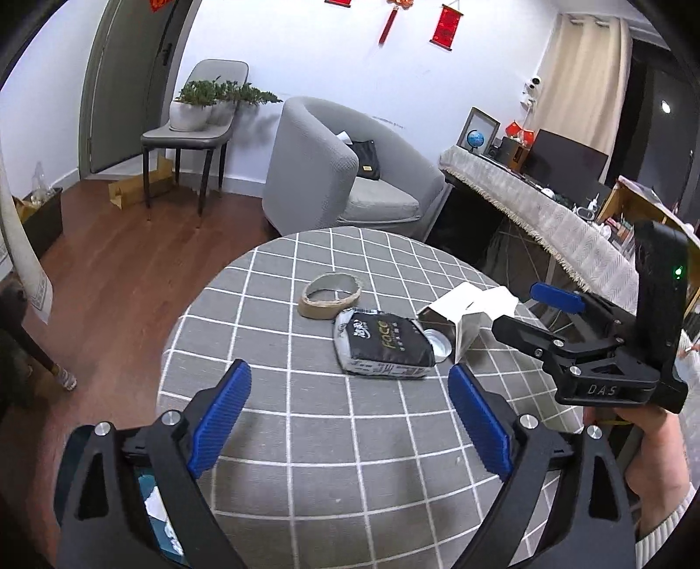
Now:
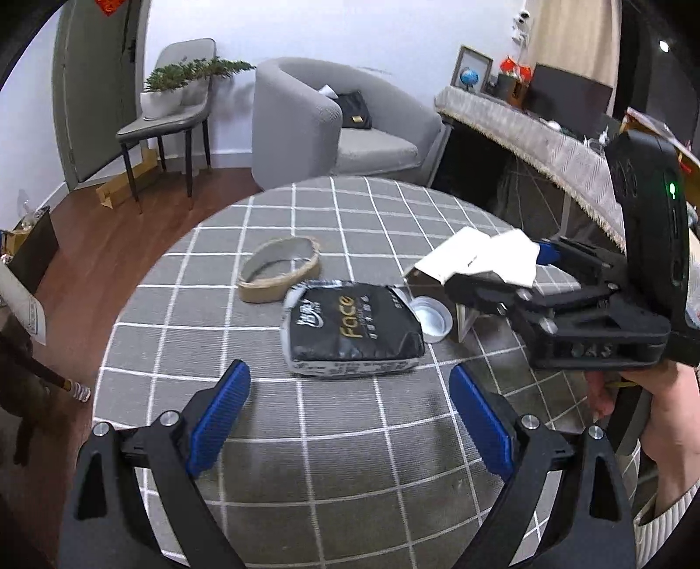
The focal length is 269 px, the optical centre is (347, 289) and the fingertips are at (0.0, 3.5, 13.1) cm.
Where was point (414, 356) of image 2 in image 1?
[428, 366]
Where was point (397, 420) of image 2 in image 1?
[414, 410]
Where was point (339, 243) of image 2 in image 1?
[369, 283]
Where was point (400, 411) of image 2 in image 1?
[416, 404]
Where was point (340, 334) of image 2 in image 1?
[382, 344]
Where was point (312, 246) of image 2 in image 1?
[355, 282]
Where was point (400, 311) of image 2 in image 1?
[418, 336]
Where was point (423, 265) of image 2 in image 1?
[434, 306]
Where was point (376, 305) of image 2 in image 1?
[402, 330]
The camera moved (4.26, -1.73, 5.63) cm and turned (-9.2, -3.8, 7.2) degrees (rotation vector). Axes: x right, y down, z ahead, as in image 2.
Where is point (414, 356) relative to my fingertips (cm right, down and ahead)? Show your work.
Same point in image 1: (428, 366)
Lens distortion: small
With the camera's turn undone = (428, 366) rotated by (9.2, 3.8, -7.2) degrees = (452, 311)
Disparity in y = 311 - 356 = -45 px
Pixels from centre = 311 - 289 = 22 px
Depth = (focal length * move down - pixels from centre * move ahead) / disparity = (269 * (-1.73) - 22 * 5.63) / (-45) = (-465.37 - 123.86) / (-45) = -589.23 / (-45) = 13.1 cm
Right of the camera ≈ 3.4 cm
Down from the camera ≈ 3.4 cm
From the fingertips = (right, down, depth) - fingertips = (3.4, 3.4, 13.1) - (0.0, 3.5, 13.1) = (3.4, -0.1, 0.0) cm
Would closing now pinch that exact spot? maybe
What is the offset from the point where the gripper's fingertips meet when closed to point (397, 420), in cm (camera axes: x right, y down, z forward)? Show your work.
Same point in image 1: (414, 410)
Lens distortion: noticeable, but triangulation still works here
With the camera's turn undone = (414, 410) rotated by (9.2, 3.8, -7.2) degrees = (441, 353)
Disparity in y = 353 - 420 = -67 px
Pixels from centre = 353 - 289 = 64 px
Depth = (focal length * move down - pixels from centre * move ahead) / disparity = (269 * (-1.73) - 64 * 5.63) / (-67) = (-465.37 - 360.32) / (-67) = -825.69 / (-67) = 12.3 cm
Right of the camera ≈ 2.5 cm
Down from the camera ≈ 6.6 cm
From the fingertips = (right, down, depth) - fingertips = (2.5, 6.6, 12.3) - (0.0, 3.5, 13.1) = (2.5, 3.1, -0.8) cm
Would closing now pinch that exact spot? no
